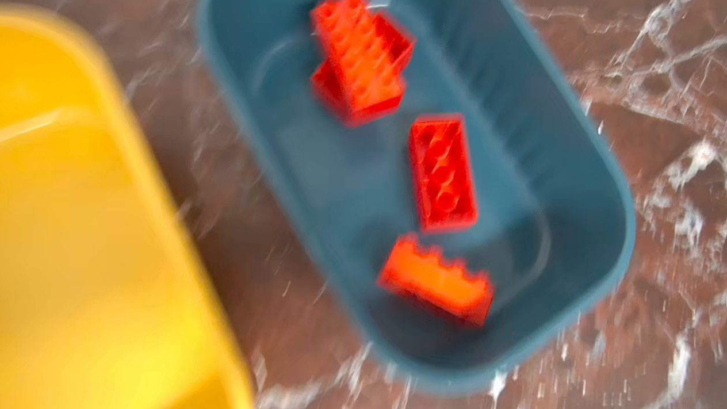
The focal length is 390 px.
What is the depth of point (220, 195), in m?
0.245
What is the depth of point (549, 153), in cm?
24.1
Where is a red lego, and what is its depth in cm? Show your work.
Position in the image: (414, 275)
Opposite edges: (389, 257), (489, 307)
Apparent span = √((489 − 389)² + (307 − 257)²) = 112 px
True span ≈ 6.3 cm
Depth = focal length × true span / apparent span = 390 × 6.3 / 112 = 21.9 cm
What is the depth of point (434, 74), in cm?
27.6
